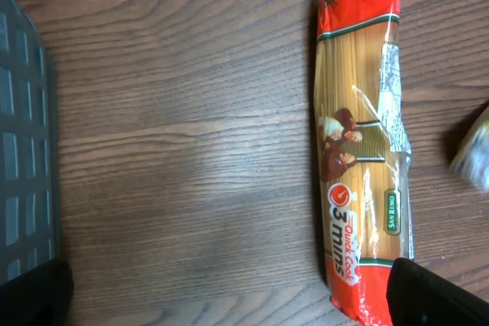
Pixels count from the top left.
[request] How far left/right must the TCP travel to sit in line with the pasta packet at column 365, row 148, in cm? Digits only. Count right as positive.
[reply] 10.4
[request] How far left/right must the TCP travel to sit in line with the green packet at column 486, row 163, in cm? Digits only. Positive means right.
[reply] 21.0
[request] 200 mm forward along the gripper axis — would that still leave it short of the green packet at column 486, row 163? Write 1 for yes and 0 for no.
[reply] 0
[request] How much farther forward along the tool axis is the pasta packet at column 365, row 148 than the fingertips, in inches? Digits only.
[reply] 5.3
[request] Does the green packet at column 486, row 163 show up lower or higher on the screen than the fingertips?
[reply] higher
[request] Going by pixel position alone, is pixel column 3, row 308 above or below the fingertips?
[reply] below
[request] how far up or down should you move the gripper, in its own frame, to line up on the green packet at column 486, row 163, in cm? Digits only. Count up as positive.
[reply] -2.9
